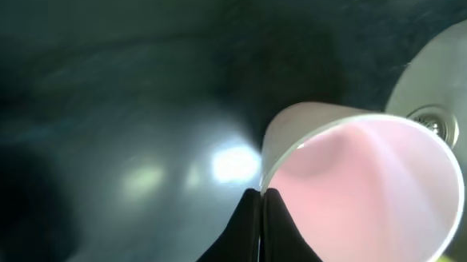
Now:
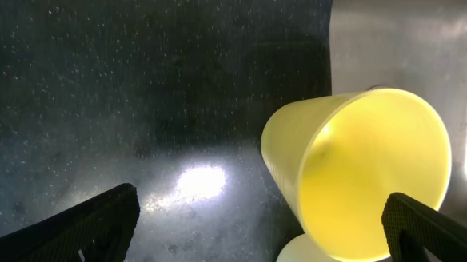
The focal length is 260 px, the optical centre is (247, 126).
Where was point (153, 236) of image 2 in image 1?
out of view
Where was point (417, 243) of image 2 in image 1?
on the gripper
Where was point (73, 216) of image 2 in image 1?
on the gripper
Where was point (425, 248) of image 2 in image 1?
on the gripper
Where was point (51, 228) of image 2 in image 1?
on the gripper
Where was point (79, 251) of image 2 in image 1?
on the gripper
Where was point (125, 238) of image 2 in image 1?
on the gripper
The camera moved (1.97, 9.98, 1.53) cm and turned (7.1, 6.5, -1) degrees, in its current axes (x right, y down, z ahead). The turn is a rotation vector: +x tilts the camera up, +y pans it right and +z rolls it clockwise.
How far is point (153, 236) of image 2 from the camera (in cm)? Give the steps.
Match in image 1: out of view, so can't triangulate
Depth ≈ 17.0 cm
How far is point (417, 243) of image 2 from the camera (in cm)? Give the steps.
Match in image 1: it moves with the camera, so can't triangulate
Depth ≈ 7.8 cm
